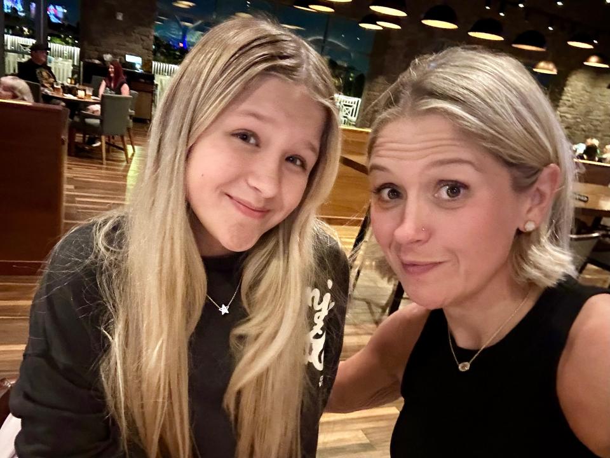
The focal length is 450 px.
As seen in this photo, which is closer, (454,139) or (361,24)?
(454,139)

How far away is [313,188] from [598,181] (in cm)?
619

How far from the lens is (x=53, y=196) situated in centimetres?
316

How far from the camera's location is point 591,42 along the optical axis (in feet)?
22.3

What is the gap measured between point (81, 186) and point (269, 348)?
461 centimetres

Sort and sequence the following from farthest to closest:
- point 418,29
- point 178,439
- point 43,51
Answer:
1. point 418,29
2. point 43,51
3. point 178,439

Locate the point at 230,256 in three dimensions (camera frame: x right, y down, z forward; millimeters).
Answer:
(-187, 69, 1140)

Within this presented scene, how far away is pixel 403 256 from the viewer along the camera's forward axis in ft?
3.08

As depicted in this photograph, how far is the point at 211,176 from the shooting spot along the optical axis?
3.11 feet

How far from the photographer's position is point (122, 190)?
201 inches

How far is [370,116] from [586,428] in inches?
30.5

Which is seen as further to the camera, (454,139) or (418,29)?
(418,29)

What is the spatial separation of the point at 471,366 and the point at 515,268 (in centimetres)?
24

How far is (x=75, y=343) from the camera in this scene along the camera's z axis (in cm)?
92

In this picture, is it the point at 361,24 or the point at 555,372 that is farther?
the point at 361,24

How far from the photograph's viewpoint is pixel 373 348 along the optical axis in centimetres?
129

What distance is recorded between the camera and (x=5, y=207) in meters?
3.05

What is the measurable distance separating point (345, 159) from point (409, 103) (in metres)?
2.61

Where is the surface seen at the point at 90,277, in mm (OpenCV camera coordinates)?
(-448, 101, 949)

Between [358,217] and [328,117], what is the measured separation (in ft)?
13.6

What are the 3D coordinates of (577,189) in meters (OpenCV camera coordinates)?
(0.65, -0.09, 1.09)

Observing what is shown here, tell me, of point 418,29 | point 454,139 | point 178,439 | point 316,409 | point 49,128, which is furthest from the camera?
point 418,29

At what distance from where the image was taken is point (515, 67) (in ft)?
2.93
